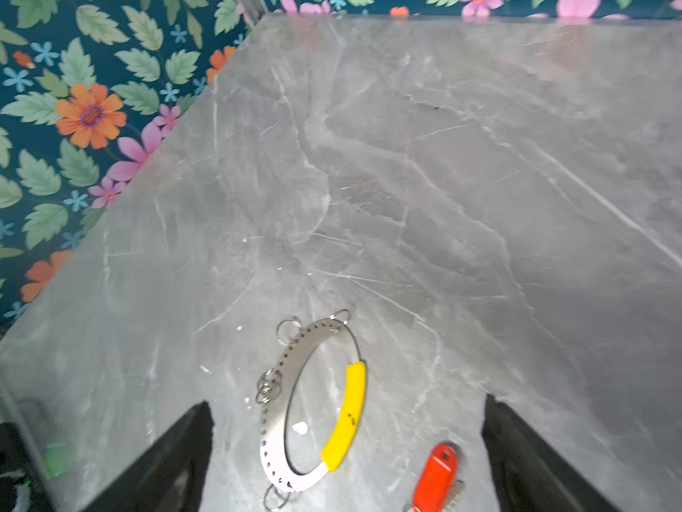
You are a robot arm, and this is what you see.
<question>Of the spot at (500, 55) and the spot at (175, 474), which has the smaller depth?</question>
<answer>The spot at (175, 474)</answer>
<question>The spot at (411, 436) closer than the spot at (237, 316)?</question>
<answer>Yes</answer>
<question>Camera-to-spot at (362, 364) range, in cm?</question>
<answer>About 29.2 cm</answer>
